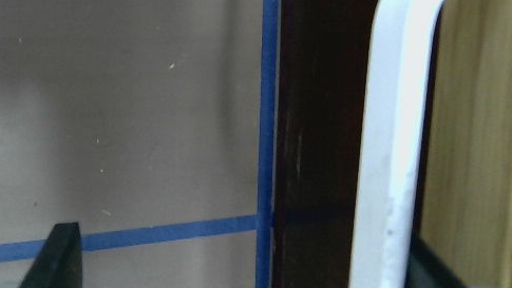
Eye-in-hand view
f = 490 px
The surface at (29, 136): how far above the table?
Its height is 0.000 m.
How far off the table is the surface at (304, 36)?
Its height is 0.015 m.
